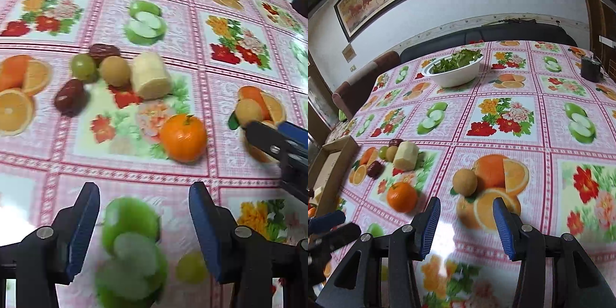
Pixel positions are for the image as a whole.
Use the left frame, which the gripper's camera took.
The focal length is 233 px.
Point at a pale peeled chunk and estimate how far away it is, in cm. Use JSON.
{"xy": [150, 75], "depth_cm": 18.4}
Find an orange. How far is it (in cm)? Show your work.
Location: (182, 138)
Edge pixels: (183, 113), (183, 163)
Span in pixels = 163 − 113 = 50 px
Physical span ≈ 3.6 cm
Depth = focal length × physical span ÷ span in pixels = 233 × 3.6 ÷ 50 = 16.8 cm
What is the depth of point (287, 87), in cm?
24.8
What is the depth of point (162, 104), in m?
0.204
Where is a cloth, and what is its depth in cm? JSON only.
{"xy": [88, 5], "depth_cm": 25.5}
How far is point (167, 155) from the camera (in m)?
0.181
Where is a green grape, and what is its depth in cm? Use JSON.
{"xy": [191, 266], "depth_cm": 14.0}
